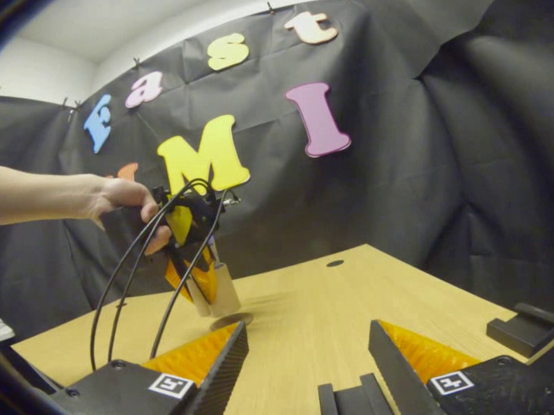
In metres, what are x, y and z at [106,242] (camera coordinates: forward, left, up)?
(0.876, 0.753, -0.160)

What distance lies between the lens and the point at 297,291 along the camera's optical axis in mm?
510

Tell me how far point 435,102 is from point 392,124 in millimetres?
186

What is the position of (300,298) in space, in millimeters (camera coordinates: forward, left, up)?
(452, -43, -203)

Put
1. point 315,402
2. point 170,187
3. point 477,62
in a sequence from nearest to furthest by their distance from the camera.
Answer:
1. point 315,402
2. point 477,62
3. point 170,187

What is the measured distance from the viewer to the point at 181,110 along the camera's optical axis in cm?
95.0

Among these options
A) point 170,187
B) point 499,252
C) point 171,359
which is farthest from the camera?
point 170,187

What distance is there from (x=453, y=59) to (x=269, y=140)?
688 millimetres

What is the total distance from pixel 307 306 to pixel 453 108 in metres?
0.753

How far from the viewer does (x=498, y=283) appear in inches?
19.26

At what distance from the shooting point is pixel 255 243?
830 mm

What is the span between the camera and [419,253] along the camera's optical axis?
66.9cm

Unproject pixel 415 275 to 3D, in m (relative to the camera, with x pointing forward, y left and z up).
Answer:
(0.363, -0.237, -0.135)

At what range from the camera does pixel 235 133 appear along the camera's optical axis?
0.865 meters

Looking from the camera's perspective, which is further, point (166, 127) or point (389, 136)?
point (166, 127)

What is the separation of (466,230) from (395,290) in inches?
19.92

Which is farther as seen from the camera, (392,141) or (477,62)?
(392,141)

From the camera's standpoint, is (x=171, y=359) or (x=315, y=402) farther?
(x=315, y=402)

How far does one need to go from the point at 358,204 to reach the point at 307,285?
369 millimetres

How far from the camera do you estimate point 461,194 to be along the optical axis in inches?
24.26

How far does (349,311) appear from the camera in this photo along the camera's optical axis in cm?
32.8

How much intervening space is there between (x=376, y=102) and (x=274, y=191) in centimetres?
49.6

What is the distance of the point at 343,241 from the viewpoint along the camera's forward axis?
2.546ft
